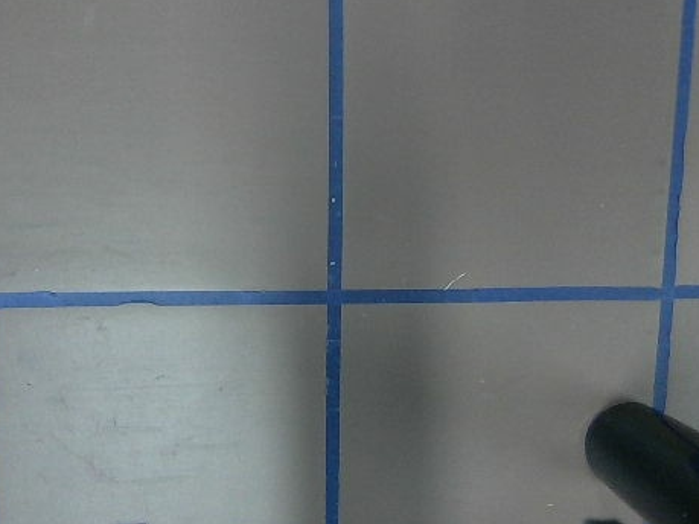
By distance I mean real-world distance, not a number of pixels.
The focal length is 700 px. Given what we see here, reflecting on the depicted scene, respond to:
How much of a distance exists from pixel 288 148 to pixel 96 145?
125 millimetres

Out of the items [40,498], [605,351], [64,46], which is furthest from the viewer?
[605,351]

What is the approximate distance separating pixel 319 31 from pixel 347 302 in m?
0.181

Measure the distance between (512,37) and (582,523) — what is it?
0.353 meters

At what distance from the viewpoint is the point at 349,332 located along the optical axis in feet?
1.605

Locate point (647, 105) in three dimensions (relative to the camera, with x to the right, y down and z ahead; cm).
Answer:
(20.4, -10.7, 49.9)

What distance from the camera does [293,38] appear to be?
0.463 metres

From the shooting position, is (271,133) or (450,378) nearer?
(271,133)

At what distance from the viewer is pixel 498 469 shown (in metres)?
0.515

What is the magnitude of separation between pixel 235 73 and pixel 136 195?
0.103 m

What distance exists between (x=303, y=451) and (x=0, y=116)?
0.993 feet

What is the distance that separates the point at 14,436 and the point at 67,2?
290 mm

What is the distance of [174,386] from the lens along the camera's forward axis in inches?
18.79

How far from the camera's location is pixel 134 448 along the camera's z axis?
1.570 feet

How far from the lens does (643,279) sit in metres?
0.513

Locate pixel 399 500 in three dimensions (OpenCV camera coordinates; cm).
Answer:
(3.6, 17.2, 50.8)

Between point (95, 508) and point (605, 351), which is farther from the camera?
point (605, 351)

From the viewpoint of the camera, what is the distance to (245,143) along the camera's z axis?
0.466 m

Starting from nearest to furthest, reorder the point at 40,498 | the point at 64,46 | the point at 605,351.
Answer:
the point at 64,46 → the point at 40,498 → the point at 605,351

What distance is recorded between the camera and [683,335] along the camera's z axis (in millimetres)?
522

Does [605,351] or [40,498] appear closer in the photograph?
[40,498]

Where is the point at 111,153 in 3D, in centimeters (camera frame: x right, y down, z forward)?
(-15.6, -7.1, 45.6)

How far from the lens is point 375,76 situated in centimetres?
47.3
